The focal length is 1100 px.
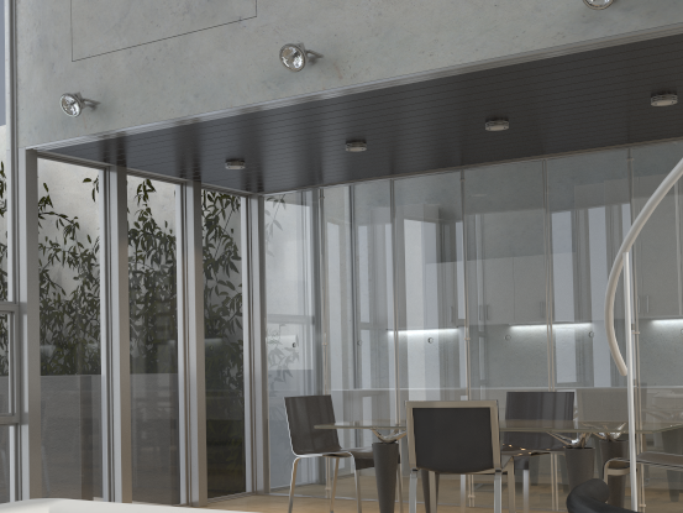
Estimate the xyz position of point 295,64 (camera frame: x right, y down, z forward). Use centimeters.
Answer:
(-26, -107, 620)

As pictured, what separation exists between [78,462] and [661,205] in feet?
15.1

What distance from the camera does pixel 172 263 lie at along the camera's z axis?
353 inches

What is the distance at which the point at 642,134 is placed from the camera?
777cm

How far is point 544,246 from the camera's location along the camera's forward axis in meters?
8.48

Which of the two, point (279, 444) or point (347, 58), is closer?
point (347, 58)

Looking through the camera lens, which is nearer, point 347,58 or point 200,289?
point 347,58

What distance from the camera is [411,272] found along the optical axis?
29.7 feet

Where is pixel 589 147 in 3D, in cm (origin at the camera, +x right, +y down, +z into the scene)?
(182, -79, 820)

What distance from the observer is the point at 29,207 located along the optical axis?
7546mm

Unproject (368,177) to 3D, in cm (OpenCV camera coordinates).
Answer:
(22, -65, 919)

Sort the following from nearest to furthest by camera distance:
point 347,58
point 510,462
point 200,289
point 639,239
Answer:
point 347,58, point 510,462, point 639,239, point 200,289

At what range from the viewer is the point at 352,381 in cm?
924

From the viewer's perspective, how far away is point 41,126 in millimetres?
7491

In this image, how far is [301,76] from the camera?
20.9 ft

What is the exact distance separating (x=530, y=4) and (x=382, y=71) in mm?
885

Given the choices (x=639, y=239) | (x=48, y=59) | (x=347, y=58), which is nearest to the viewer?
(x=347, y=58)

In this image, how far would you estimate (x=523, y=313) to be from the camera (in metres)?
8.51

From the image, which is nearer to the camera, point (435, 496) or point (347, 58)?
point (347, 58)

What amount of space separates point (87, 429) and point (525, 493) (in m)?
3.23

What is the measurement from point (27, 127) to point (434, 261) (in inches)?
132

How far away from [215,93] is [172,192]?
248 centimetres

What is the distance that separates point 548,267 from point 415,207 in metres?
1.25
